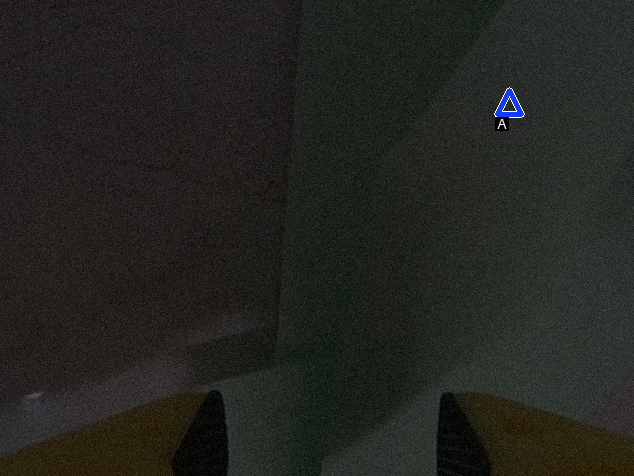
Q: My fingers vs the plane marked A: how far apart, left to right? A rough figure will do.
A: 0.03 metres right.
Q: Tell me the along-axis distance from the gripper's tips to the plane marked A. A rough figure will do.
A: 0.04 metres.
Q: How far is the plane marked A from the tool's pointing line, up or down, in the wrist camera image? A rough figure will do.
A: 0.03 metres up.
